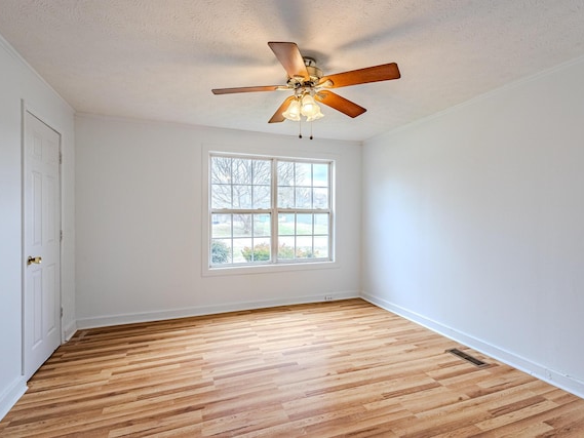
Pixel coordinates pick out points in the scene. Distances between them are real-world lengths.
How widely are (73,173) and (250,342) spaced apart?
2636mm

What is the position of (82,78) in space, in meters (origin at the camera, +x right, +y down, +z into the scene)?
(-1.73, -1.16, 2.52)

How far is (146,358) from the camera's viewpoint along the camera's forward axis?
8.99ft

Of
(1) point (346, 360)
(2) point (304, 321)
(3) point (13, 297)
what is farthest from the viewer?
(2) point (304, 321)

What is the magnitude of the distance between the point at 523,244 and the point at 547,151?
769 millimetres

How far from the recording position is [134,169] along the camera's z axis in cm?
360

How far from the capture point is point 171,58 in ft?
7.26

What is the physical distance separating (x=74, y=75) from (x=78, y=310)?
2445 mm

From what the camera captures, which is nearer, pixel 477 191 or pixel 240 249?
pixel 477 191

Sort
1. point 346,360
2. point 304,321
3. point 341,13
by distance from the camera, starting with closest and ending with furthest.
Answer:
point 341,13
point 346,360
point 304,321

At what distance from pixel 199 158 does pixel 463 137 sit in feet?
9.81

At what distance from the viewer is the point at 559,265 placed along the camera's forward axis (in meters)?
2.35

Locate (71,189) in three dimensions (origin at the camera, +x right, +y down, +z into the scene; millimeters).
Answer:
(-2364, -319, 3276)

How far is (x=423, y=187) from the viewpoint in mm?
3614

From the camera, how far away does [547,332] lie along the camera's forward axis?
242 cm

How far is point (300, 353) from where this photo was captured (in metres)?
2.85

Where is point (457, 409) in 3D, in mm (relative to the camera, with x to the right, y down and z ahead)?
(1104, 1276, 2059)

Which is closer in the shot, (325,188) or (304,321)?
(304,321)

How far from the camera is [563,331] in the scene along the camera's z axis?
2323 millimetres

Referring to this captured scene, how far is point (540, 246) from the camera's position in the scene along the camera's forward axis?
248 centimetres

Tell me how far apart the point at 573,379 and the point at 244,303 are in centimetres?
325

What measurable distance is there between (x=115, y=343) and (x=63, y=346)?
0.46 m

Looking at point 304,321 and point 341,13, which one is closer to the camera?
point 341,13
